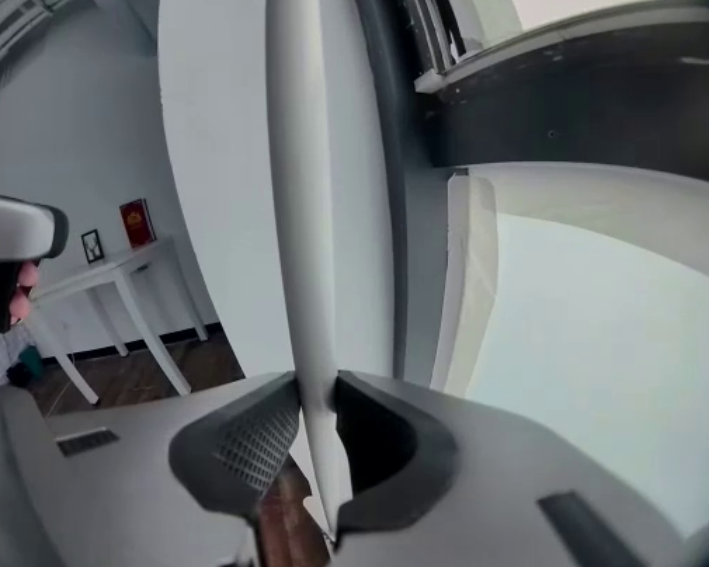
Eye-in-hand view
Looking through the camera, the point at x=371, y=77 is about 19.8 centimeters away.
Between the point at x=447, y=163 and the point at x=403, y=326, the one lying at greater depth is the point at x=403, y=326.
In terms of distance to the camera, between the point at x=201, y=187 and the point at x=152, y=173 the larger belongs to the point at x=152, y=173.
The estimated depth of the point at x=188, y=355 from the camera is 109.6 centimeters.
